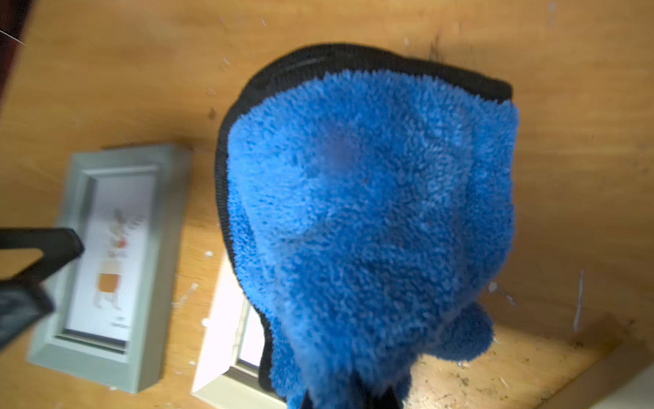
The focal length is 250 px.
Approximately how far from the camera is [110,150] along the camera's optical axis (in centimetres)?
27.8

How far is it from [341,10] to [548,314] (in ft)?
0.82

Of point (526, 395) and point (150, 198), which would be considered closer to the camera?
point (526, 395)

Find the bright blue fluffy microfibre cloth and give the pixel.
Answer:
(371, 219)

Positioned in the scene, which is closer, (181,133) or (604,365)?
(604,365)

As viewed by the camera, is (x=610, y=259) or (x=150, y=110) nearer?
(x=610, y=259)

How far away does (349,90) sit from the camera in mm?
77

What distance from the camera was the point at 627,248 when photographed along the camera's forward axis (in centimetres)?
12.6

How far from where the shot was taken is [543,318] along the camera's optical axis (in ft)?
0.43

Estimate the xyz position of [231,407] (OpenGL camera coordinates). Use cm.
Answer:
(-6.4, -12.6, -16.3)

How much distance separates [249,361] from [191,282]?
83mm

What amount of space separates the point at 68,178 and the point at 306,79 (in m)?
0.33

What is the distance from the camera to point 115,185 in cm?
25.6

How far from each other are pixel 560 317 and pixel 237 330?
7.89 inches

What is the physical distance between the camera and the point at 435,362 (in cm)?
14.5

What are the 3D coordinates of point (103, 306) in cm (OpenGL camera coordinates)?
(-21.0, -8.9, -23.7)

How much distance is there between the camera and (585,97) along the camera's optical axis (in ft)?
0.47

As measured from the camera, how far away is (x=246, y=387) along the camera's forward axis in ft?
0.55
